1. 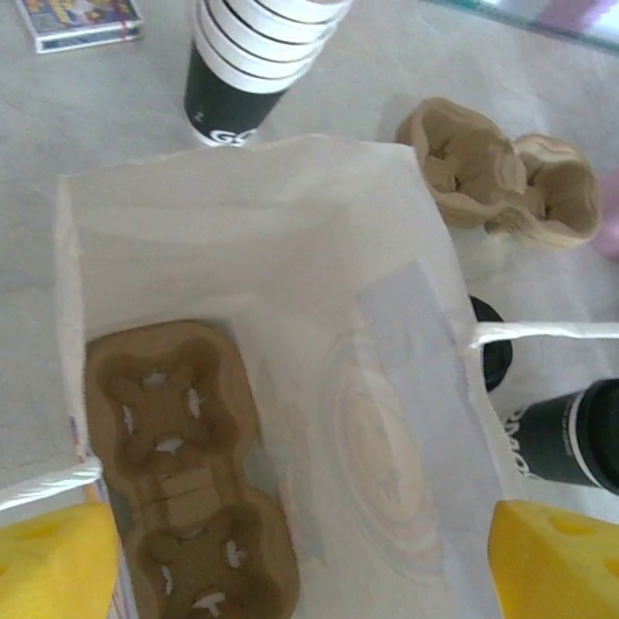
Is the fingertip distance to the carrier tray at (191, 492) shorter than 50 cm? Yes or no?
Yes

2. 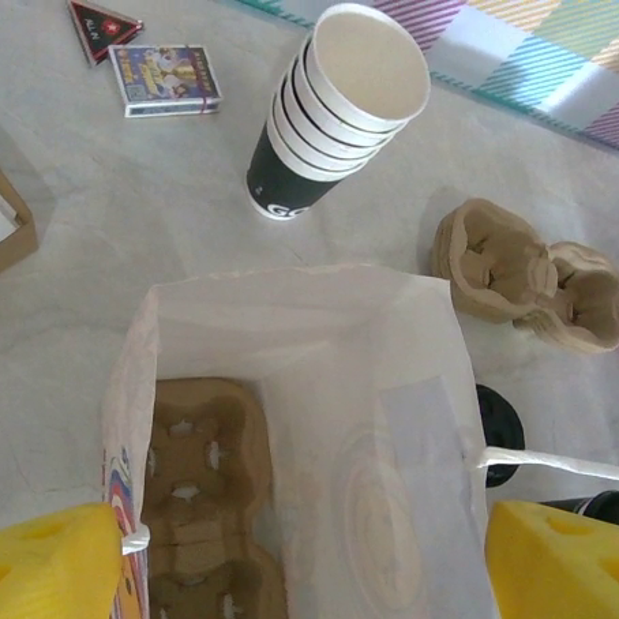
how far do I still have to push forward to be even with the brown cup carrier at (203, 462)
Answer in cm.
25.6

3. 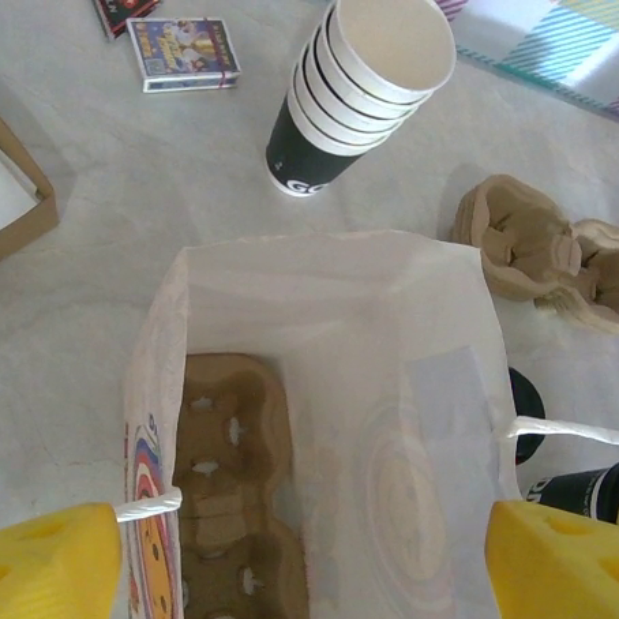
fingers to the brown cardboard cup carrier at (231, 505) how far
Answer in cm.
29.5

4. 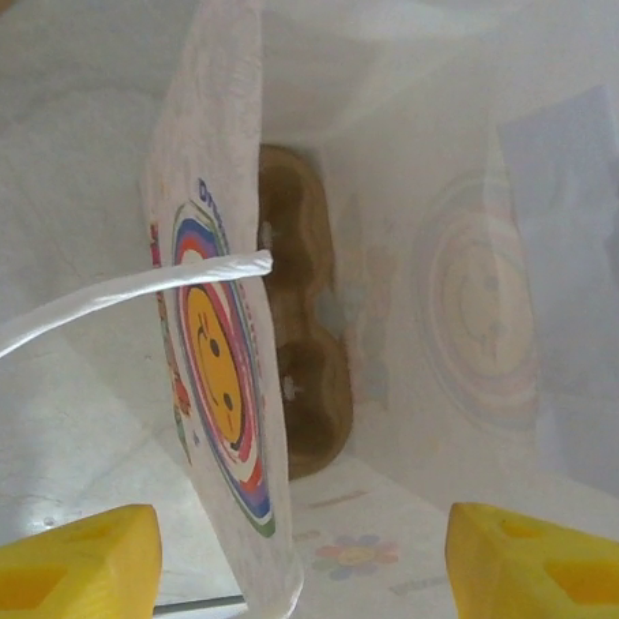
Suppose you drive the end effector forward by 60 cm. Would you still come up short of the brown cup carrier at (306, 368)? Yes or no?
No

